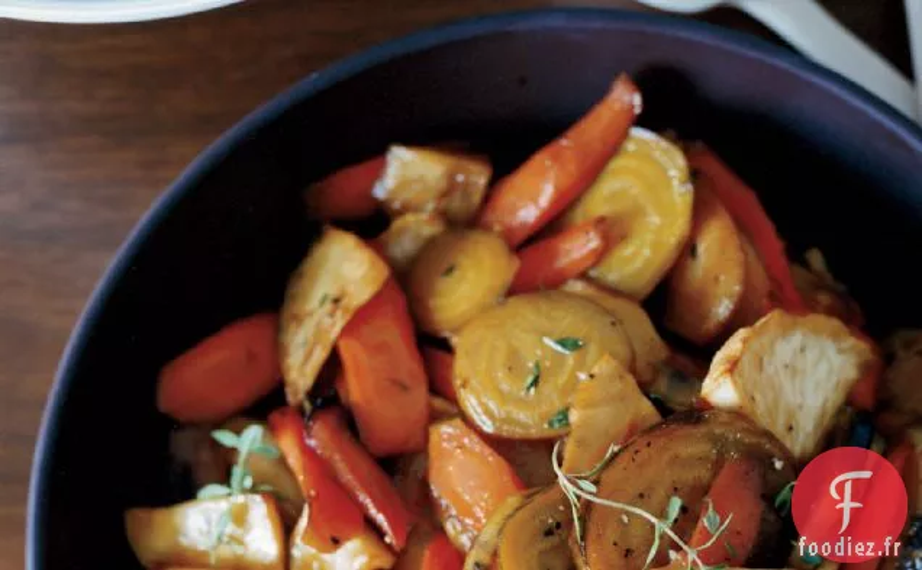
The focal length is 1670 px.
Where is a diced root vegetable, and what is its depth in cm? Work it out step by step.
Position in the image: (324, 303)
Edges: (286, 396), (355, 237)
Size in the image = √((355 - 286)² + (396 - 237)²) = 173 px
True size ≈ 4.6 cm
Distance = focal length × true size / size in the image = 1670 × 4.6 / 173 = 44.4 cm
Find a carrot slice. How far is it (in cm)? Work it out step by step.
Position in the image: (384, 374)
Edges: (384, 282), (395, 454)
Size in the image = √((395 - 384)² + (454 - 282)²) = 172 px
True size ≈ 4.5 cm
Distance = focal length × true size / size in the image = 1670 × 4.5 / 172 = 43.7 cm
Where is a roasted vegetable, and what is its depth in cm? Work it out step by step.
Position in the image: (532, 361)
Edges: (461, 408), (606, 312)
Size in the image = √((606 - 461)² + (408 - 312)²) = 174 px
True size ≈ 4.5 cm
Distance = focal length × true size / size in the image = 1670 × 4.5 / 174 = 43.2 cm
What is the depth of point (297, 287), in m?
0.456
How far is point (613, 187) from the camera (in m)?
0.460
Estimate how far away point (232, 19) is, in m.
0.499
